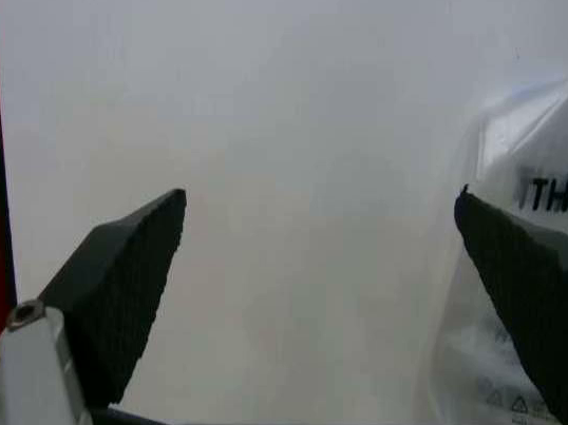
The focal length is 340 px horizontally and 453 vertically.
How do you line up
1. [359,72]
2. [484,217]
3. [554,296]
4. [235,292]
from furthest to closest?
[235,292]
[359,72]
[484,217]
[554,296]

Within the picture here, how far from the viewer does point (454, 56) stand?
390mm

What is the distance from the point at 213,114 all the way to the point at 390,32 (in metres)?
0.230

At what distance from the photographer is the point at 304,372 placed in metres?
0.512

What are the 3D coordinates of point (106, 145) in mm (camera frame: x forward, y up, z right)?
(472, 70, -245)

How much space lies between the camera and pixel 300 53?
0.411m

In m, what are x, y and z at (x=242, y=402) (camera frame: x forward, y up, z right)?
(0.539, -0.222, -0.065)

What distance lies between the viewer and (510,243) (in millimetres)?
96

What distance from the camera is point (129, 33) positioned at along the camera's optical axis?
43.3 centimetres

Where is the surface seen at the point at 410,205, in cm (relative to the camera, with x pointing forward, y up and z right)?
(43.6, 0.7, 16.2)

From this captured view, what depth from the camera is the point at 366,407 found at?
513 millimetres

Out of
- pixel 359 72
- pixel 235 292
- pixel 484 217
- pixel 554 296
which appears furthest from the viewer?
pixel 235 292

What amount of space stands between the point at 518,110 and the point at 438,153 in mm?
91

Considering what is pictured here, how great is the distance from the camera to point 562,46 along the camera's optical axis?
0.373 metres

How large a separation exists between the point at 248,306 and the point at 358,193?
0.199 metres

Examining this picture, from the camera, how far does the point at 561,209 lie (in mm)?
390

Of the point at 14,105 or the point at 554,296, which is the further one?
the point at 14,105

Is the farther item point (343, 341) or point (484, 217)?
point (343, 341)

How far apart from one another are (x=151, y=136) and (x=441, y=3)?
381 mm

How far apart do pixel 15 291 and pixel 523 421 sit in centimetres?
75.9

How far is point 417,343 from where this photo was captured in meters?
0.477

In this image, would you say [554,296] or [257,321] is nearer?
[554,296]

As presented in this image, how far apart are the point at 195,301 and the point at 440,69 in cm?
40.3
